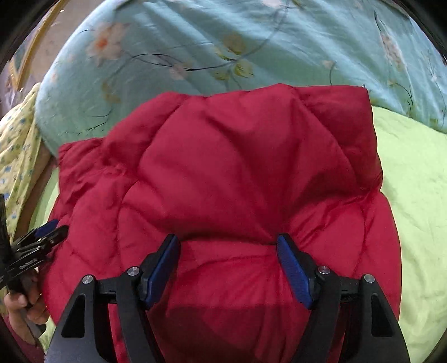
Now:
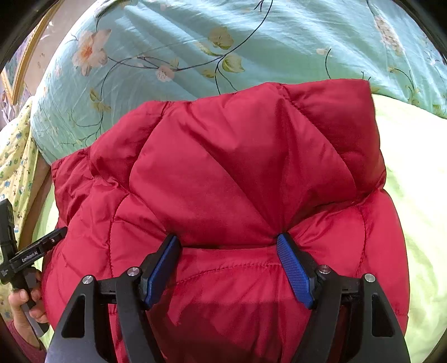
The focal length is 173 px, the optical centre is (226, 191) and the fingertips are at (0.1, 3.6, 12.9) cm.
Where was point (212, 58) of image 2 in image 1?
[225, 62]
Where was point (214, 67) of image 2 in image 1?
[226, 70]
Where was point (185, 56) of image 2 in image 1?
[199, 58]
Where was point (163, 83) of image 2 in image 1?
[176, 82]
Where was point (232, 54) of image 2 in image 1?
[243, 60]
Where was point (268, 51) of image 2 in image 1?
[277, 60]
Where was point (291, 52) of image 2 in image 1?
[299, 62]
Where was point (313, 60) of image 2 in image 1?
[319, 72]
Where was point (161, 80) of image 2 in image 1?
[174, 79]
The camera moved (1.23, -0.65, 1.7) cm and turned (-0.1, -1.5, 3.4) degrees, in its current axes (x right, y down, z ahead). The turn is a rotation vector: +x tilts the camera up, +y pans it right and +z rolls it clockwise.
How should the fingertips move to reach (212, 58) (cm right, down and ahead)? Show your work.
Same point in image 1: (225, 62)
Lens distortion: too large to triangulate
Depth ≈ 19.7 cm
Right of the camera ≈ -2.1 cm
Down from the camera ≈ -19.5 cm
Offset = (right, down, depth) - fingertips = (-2.1, -19.5, 19.7) - (0.1, 3.6, 12.9) = (-2.2, -23.1, 6.8) cm
Is that point where the fingertips would close? no
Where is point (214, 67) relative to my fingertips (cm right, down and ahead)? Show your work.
Same point in image 1: (226, 70)
Lens distortion: too large to triangulate
Depth ≈ 20.8 cm
Right of the camera ≈ -1.8 cm
Down from the camera ≈ -18.6 cm
Offset = (right, down, depth) - fingertips = (-1.8, -18.6, 20.8) - (0.1, 3.6, 12.9) = (-1.9, -22.2, 7.9) cm
Is that point where the fingertips would close? no
